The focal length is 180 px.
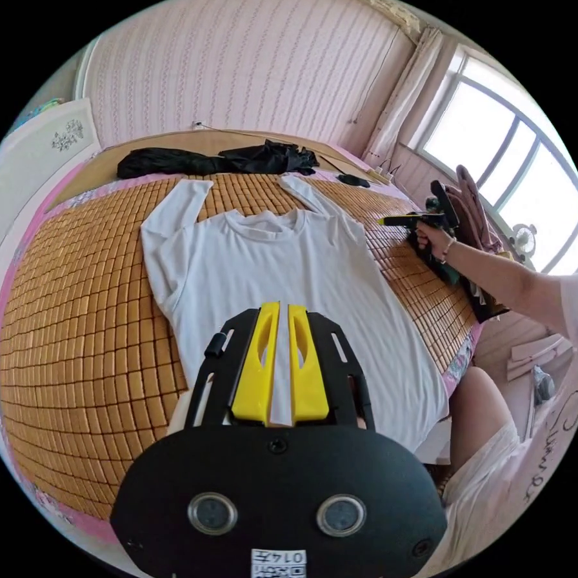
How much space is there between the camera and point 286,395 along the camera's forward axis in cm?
25.9

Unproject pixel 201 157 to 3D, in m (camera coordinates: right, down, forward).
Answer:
(-0.385, -0.602, 0.643)

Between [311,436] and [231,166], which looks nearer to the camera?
[311,436]

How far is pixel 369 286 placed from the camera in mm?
465

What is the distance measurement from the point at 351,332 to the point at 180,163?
89.7cm

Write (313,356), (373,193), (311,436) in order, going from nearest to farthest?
(311,436), (313,356), (373,193)

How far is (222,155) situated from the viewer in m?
0.74

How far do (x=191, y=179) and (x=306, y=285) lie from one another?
1.949 ft

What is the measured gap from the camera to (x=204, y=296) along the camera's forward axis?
32.3 centimetres

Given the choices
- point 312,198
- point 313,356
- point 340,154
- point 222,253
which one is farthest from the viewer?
point 340,154

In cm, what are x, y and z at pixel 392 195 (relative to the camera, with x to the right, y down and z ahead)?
(77.6, -71.6, 114.7)

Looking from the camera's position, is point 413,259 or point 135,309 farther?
point 413,259

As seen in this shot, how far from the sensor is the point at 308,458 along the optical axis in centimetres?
3.8

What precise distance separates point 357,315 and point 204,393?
385 mm

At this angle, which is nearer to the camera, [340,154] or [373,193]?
[373,193]

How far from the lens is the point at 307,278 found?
422mm

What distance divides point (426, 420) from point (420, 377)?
114mm

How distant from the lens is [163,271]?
323 mm

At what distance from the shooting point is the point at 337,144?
1.72m

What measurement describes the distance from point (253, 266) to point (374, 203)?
84.0 cm

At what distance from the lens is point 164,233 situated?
0.38 m

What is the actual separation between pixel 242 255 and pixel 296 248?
5.61 inches

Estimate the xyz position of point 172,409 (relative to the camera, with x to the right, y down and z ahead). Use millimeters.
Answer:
(-176, 178, 201)
